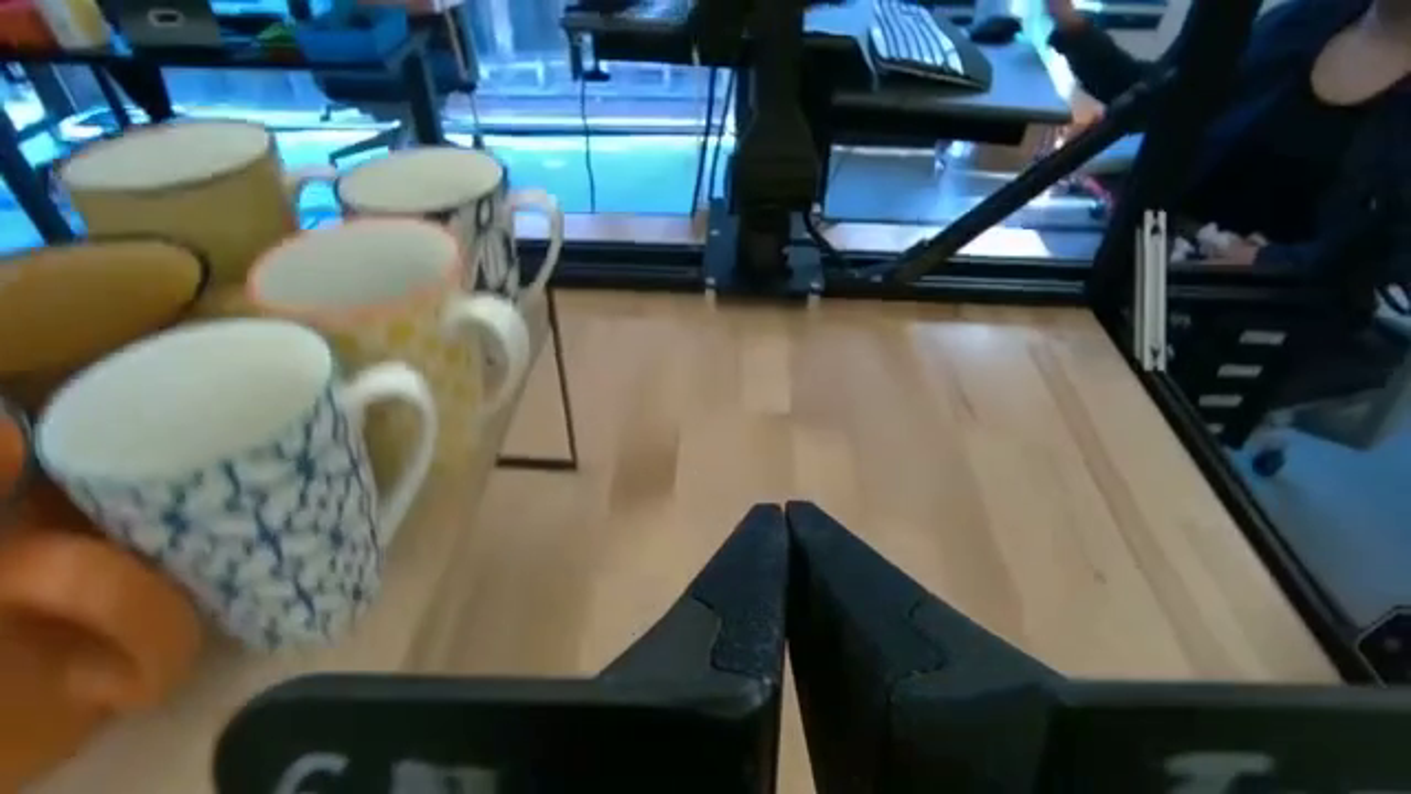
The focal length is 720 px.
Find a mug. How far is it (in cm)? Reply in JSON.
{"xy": [199, 440], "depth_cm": 23.0}
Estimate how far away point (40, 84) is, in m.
3.004
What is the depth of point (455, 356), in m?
0.305
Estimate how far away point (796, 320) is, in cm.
72.6
